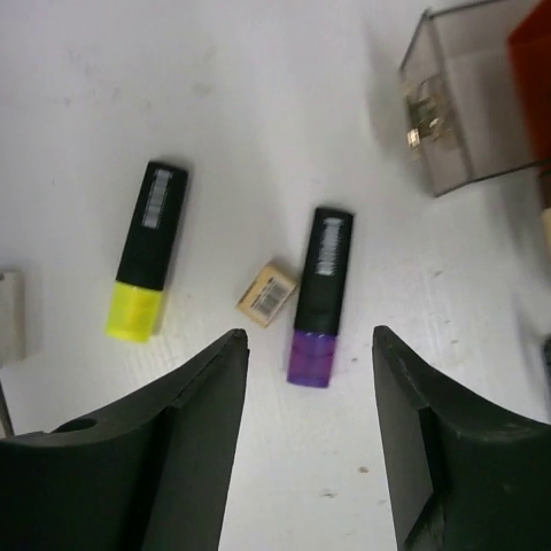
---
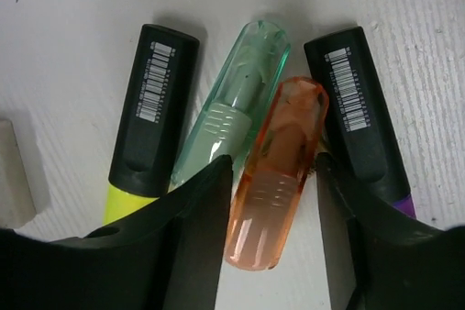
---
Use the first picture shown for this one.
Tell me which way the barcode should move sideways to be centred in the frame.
right
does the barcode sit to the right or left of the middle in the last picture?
right
